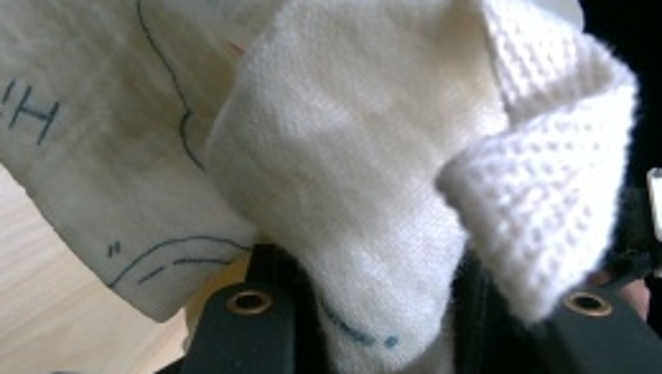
The photo places point (278, 90) at a depth of 2.7 inches.
The photo places the cloth seen at (357, 153) at a depth of 2.8 inches.
The photo places point (103, 123) at a depth of 3.7 inches.
